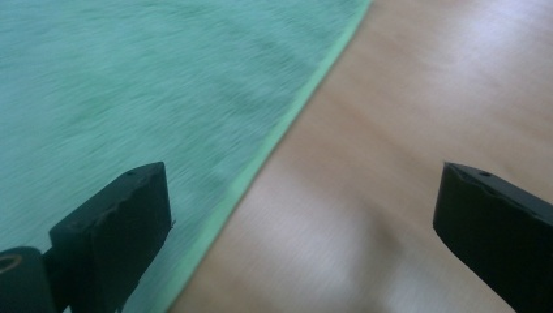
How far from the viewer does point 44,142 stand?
11.7 cm

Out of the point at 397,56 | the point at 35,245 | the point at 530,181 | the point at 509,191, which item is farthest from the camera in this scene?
the point at 397,56

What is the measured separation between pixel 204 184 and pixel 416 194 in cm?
9.1

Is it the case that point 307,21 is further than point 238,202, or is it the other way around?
point 307,21

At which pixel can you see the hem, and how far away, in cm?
(274, 140), 12.8 cm

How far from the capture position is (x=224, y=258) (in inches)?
4.09

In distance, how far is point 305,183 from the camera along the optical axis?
0.120m

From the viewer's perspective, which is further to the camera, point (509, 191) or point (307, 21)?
point (307, 21)

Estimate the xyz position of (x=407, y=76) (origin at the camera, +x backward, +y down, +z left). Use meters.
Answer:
(-0.152, -0.044, -0.071)

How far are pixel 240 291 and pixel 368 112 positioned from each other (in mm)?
98

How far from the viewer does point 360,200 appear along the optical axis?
119 millimetres

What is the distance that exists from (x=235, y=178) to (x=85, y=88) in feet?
0.275

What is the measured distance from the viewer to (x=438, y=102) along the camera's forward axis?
0.479 feet

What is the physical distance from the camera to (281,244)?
0.354 feet

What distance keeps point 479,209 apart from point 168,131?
0.378 feet

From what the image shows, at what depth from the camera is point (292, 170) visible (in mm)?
122

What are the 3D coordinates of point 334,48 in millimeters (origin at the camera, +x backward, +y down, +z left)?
(-156, -60, -33)

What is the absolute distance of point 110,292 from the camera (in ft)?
0.200
